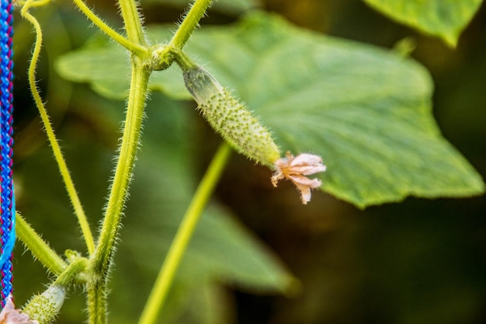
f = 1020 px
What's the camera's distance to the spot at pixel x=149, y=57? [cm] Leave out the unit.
33.1
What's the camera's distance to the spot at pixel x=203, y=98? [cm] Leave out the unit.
33.5
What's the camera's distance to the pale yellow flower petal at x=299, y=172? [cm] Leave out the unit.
32.8
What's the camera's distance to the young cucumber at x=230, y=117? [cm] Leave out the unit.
33.4
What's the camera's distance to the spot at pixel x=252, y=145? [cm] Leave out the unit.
33.5
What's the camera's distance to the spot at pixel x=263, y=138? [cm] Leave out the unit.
33.5
